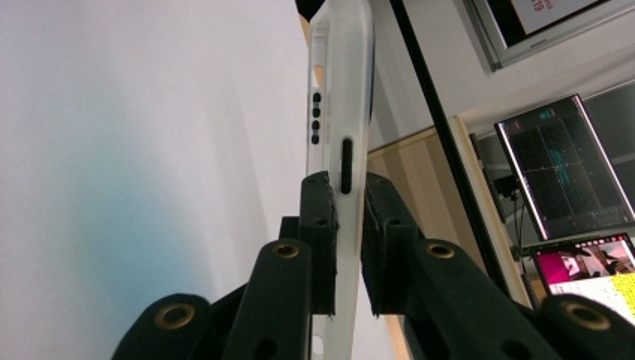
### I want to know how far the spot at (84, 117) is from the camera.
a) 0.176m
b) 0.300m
a

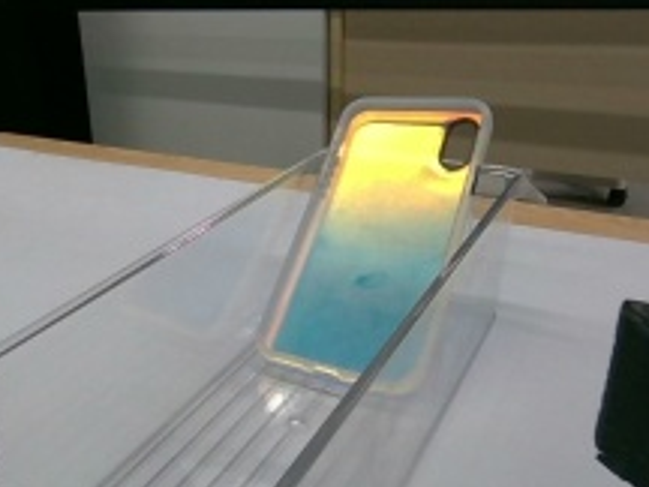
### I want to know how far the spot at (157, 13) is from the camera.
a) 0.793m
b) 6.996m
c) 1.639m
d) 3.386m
c

